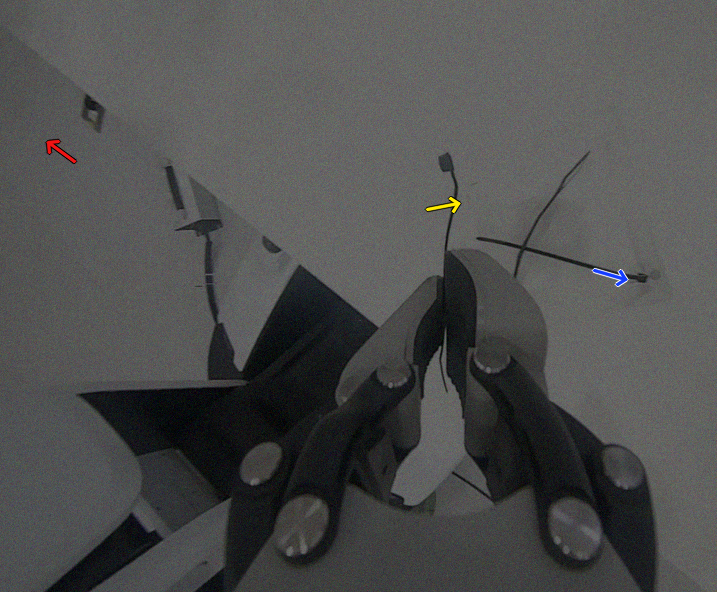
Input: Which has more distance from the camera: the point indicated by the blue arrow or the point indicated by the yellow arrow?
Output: The more distant is the point indicated by the yellow arrow.
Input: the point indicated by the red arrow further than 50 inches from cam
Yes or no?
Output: Yes.
